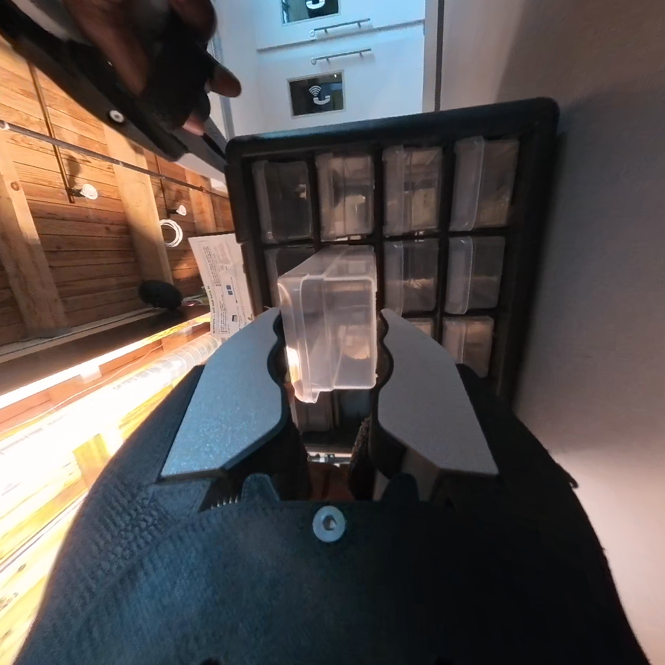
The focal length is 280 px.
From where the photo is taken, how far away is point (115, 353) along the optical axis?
1.67 m

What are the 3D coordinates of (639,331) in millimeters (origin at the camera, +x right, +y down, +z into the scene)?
(135, -1, 123)

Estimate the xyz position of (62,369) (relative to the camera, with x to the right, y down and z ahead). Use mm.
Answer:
(-1381, 187, 1429)

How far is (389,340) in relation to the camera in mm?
103

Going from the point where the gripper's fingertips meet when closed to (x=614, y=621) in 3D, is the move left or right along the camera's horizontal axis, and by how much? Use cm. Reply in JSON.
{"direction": "right", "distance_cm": 4.3}

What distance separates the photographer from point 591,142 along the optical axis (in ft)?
0.48

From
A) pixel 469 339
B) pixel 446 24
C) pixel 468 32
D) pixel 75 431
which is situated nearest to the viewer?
pixel 469 339

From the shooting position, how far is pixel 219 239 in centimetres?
70.1

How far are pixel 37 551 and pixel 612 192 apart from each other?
11.869 feet

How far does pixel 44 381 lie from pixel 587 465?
1.90 metres

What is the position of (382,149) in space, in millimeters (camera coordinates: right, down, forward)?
(34, -122, 186)

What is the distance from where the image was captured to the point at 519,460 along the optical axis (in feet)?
0.21

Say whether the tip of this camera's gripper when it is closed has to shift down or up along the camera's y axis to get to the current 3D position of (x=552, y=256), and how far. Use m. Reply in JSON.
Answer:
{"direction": "up", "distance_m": 0.040}

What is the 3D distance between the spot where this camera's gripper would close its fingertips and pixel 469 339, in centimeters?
13.7

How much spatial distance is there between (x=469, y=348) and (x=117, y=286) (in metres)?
3.62

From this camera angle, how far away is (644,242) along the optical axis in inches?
4.72

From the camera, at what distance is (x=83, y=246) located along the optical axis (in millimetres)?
2584

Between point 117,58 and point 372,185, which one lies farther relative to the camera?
point 372,185

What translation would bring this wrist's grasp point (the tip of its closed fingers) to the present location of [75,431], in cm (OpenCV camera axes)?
(-158.7, 62.2, 157.9)

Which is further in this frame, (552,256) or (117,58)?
(552,256)

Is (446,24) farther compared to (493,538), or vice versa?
(446,24)

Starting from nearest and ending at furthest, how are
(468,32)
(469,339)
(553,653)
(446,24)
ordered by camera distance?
(553,653)
(469,339)
(468,32)
(446,24)

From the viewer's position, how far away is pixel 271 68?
406.3 centimetres

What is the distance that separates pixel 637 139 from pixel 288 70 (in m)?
5.46

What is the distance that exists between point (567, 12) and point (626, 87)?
0.09m

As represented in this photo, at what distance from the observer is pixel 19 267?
2.00 meters

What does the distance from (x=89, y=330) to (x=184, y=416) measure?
293.6cm
